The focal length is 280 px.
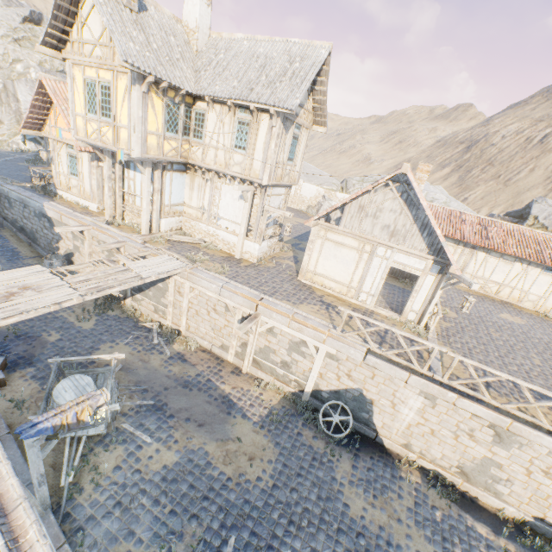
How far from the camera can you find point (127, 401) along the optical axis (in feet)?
31.1

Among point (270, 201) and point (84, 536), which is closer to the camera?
point (84, 536)

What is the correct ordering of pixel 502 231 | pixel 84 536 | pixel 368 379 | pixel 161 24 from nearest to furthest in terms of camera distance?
pixel 84 536 < pixel 368 379 < pixel 161 24 < pixel 502 231

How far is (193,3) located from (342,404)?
18629 mm

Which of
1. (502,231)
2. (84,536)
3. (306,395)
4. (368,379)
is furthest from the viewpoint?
(502,231)

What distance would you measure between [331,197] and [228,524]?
1132 inches

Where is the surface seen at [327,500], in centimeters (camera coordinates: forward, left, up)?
(805, -150, -656)

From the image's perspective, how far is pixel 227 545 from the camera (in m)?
6.68

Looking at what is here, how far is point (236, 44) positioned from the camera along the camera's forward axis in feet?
42.8

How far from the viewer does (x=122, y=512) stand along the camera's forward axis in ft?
22.3

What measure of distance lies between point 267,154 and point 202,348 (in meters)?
9.22

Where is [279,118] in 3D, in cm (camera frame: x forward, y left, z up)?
(1162, -13, 663)

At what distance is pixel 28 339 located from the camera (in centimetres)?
1092

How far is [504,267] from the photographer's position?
17547 millimetres

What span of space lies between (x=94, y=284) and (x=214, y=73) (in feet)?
35.0

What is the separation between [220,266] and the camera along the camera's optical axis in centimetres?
1322

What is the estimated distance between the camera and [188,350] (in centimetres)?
1218

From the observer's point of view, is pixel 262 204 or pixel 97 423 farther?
pixel 262 204

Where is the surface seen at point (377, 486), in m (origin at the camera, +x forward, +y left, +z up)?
(8.73, -3.20, -6.67)

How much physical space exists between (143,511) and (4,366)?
7.15 metres

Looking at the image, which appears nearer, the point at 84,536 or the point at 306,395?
the point at 84,536

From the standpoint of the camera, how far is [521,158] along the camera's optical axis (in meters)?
49.3

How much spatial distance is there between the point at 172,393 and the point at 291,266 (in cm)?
842
